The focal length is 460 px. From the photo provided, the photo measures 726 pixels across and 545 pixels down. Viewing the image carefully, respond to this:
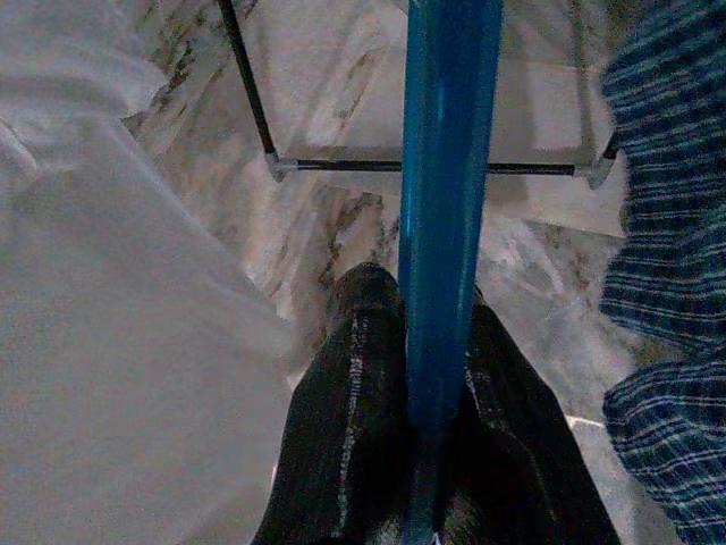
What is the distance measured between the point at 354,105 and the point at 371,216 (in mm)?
225

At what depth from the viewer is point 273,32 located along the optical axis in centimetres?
92.2

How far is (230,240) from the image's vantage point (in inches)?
32.84

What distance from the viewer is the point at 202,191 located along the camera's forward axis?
85.9cm

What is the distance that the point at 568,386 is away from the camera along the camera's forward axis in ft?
2.333

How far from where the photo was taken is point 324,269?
31.68 inches

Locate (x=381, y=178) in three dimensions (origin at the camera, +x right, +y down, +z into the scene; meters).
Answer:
(0.031, -0.156, 0.830)

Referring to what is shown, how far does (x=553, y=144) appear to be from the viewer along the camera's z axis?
31.94 inches

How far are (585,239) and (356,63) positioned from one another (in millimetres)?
534

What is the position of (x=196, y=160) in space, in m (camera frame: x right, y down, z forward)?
(-0.321, -0.199, 0.874)

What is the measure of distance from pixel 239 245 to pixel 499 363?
80.5 centimetres

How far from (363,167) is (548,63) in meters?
0.404

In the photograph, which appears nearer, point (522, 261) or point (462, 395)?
point (462, 395)

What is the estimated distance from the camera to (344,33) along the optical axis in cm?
90.7

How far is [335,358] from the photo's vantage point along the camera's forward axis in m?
0.064

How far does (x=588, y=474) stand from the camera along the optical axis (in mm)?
55

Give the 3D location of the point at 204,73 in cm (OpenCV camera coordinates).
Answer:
(-32.1, -38.4, 91.7)

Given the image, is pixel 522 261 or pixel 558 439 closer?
pixel 558 439

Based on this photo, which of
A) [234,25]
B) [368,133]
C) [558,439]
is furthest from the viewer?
[368,133]

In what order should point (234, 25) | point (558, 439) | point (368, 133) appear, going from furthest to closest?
point (368, 133) > point (234, 25) > point (558, 439)

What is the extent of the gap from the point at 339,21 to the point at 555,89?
43.9cm

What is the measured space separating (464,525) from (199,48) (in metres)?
1.053
